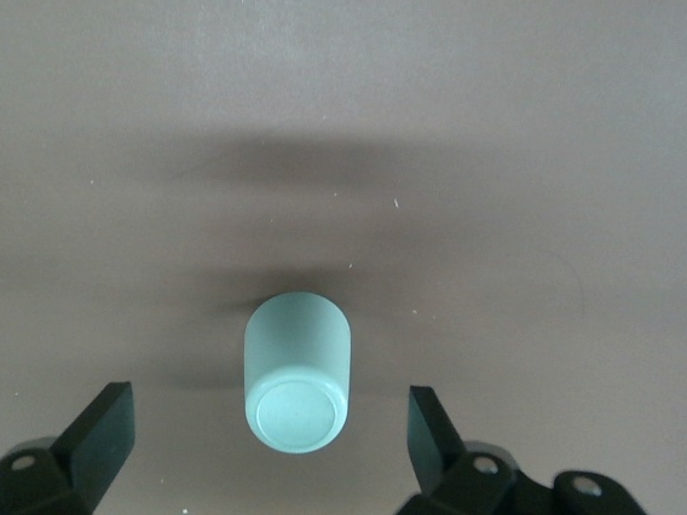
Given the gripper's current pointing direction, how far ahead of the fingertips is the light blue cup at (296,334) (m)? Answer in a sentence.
The gripper's remaining advance to be level with the light blue cup at (296,334) is 0.116 m.
